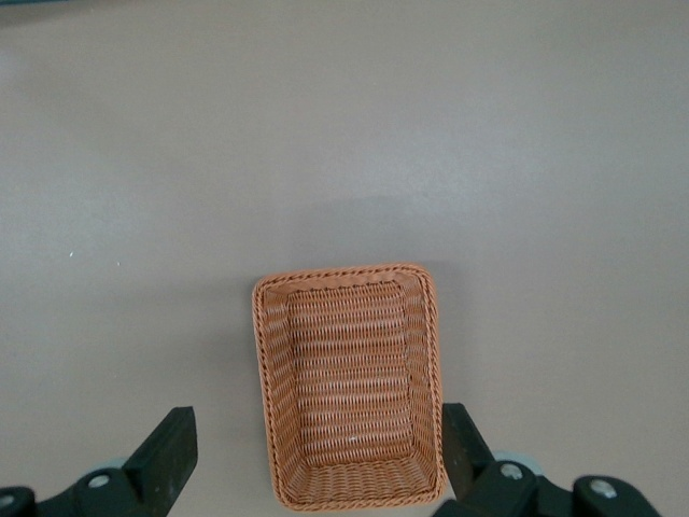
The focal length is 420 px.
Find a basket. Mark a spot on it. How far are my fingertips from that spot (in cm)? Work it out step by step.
Where the fingertips would meet: pixel (319, 411), depth ~ 16.4 cm
Basket: pixel (348, 334), depth ~ 61.3 cm
Forward = object depth - fingertip depth = 61.3 - 16.4 = 44.9 cm
Right of the fingertips ~ 1.2 cm
Down from the fingertips ~ 4.9 cm
Distance = sqrt(forward**2 + right**2 + down**2) = sqrt(44.9**2 + 1.2**2 + 4.9**2) = 45.2 cm
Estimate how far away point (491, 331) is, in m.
0.61
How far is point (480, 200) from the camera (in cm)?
59.2
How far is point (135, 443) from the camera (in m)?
0.65
